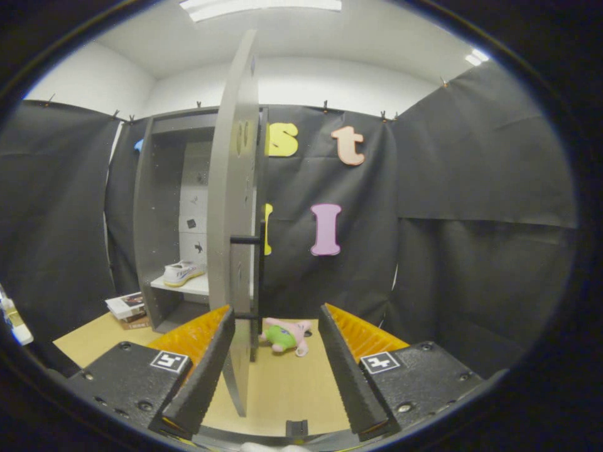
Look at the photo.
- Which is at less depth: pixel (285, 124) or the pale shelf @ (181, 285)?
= pale shelf @ (181, 285)
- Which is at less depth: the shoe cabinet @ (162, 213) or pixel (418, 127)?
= shoe cabinet @ (162, 213)
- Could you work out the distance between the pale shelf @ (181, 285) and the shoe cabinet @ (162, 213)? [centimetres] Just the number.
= 25.6
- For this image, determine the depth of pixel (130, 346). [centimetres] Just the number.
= 5.5
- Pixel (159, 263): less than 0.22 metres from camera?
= Nope
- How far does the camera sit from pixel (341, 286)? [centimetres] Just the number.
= 100.1
